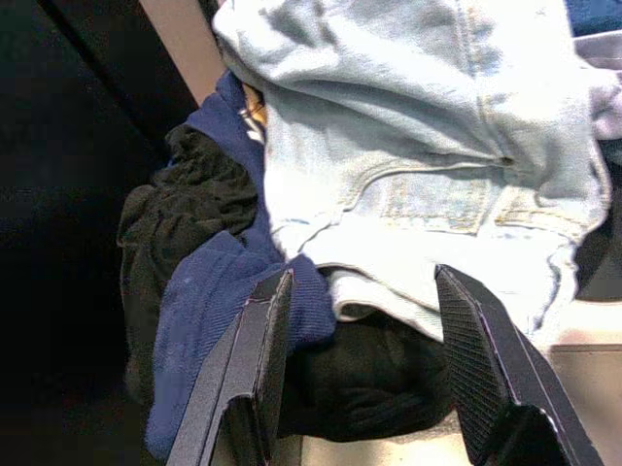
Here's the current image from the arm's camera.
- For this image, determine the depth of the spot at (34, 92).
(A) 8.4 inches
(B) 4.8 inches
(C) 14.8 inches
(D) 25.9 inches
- A
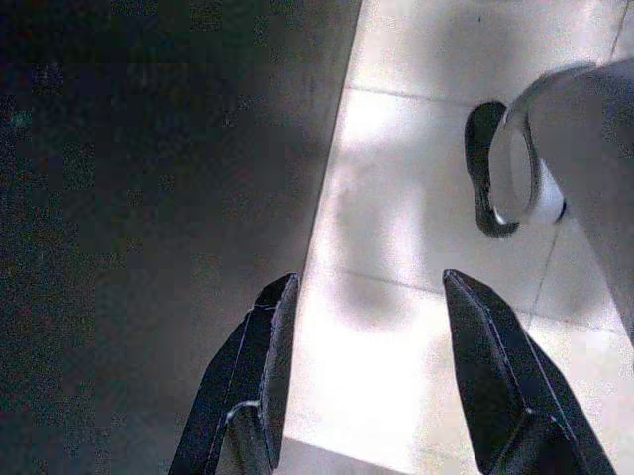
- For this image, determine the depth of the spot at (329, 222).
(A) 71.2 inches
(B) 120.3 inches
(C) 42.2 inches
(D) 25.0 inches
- D
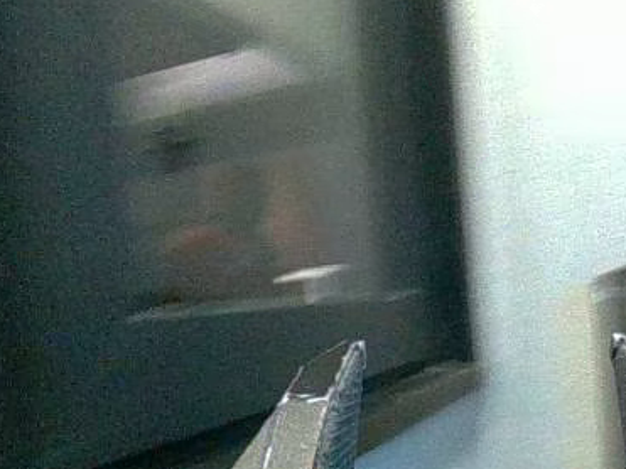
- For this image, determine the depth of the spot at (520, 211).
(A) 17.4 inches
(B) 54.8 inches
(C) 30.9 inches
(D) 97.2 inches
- C
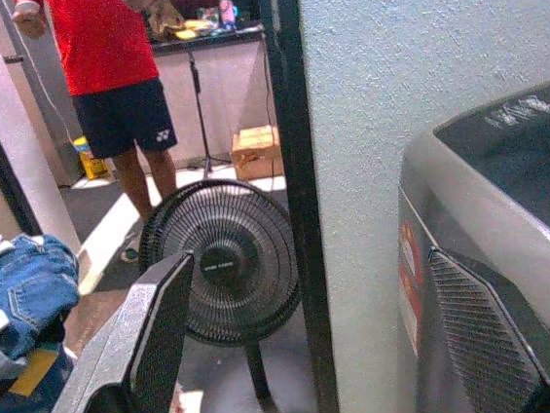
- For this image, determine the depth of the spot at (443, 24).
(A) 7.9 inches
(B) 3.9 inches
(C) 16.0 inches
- C
